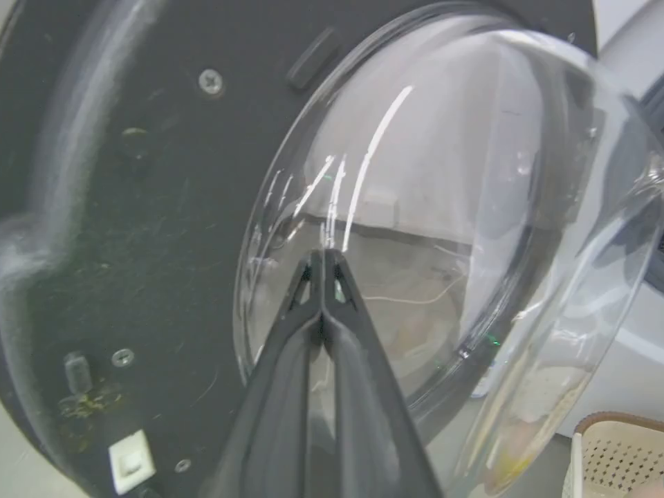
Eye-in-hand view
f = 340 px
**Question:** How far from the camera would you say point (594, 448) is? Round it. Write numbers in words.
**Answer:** forty-five centimetres

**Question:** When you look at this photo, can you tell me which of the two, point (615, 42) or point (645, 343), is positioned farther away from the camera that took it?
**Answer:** point (645, 343)

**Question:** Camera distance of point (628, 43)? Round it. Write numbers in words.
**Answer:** thirty-one centimetres

